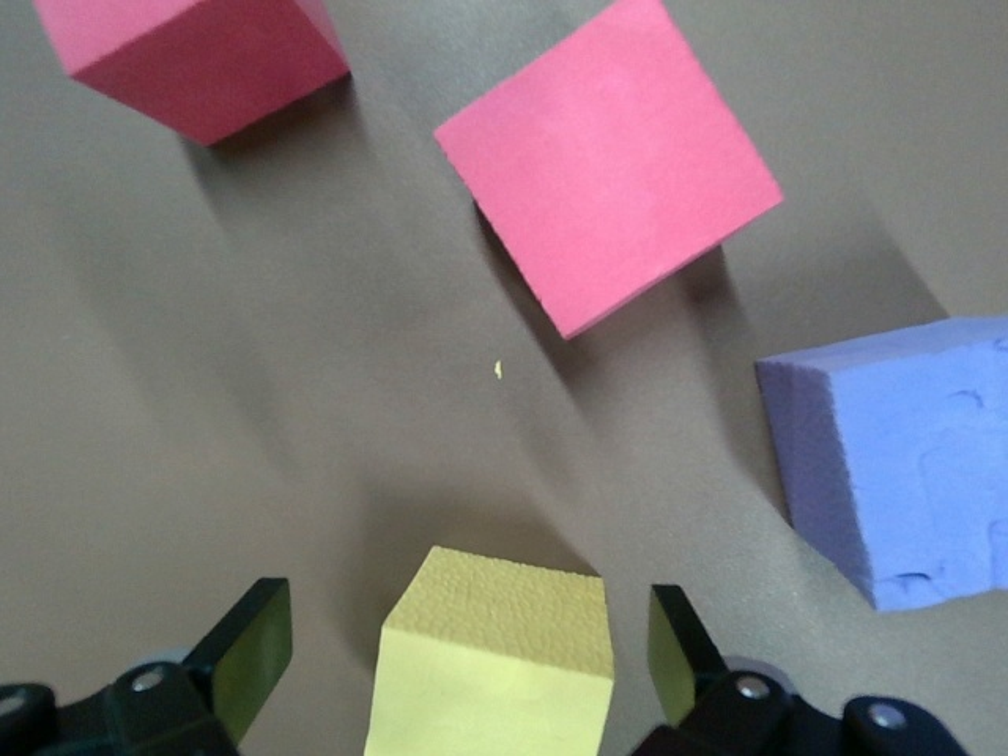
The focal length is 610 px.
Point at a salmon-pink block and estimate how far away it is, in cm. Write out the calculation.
Position in the image: (607, 161)
Edges: (496, 232), (716, 91)
Size in pixels = √((716 − 496)² + (232 − 91)²) = 261 px
Real size ≈ 5.9 cm
Depth = focal length × real size / size in pixels = 610 × 5.9 / 261 = 13.8 cm
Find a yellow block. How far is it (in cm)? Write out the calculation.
Position in the image: (495, 657)
Edges: (379, 648), (612, 680)
Size in pixels = √((612 − 379)² + (680 − 648)²) = 235 px
Real size ≈ 5.9 cm
Depth = focal length × real size / size in pixels = 610 × 5.9 / 235 = 15.3 cm
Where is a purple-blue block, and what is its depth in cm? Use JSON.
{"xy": [887, 421], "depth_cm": 14.0}
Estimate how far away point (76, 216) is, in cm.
21.9
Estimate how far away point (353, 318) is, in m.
0.21
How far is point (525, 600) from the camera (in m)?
0.18
